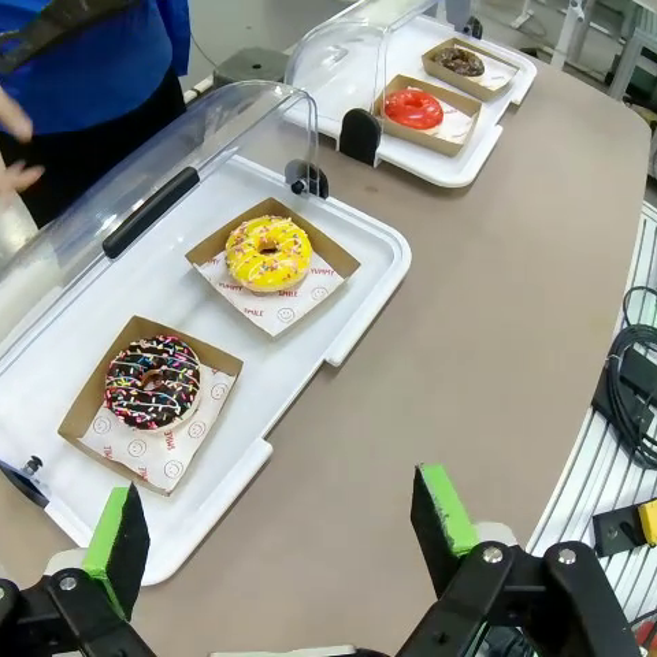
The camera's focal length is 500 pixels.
(1) Which one, the yellow donut @ 267,249 or the chocolate sprinkled donut @ 152,383, is not the leftmost of the two?
Solution: the yellow donut
(2) If the picture were reflected across its vertical centre line, is the chocolate sprinkled donut @ 152,383 then to the left or right of the yellow donut @ 267,249?
Solution: right
(3) Cropping slivers off the image's upper edge, which object is lost sooner, the chocolate sprinkled donut @ 152,383 or the yellow donut @ 267,249?
Solution: the yellow donut
